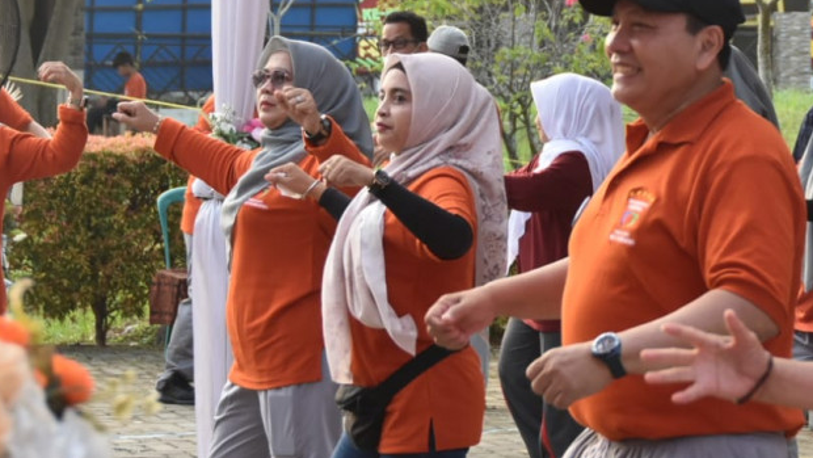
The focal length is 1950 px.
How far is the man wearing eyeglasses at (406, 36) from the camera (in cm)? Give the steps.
Endpoints: (380, 33), (429, 33)
True size ~ 23.4 cm
Size in the image = 429 - 380 = 49 px
Depth = focal length * true size / size in the image = 1950 * 23.4 / 49 = 931.2 cm
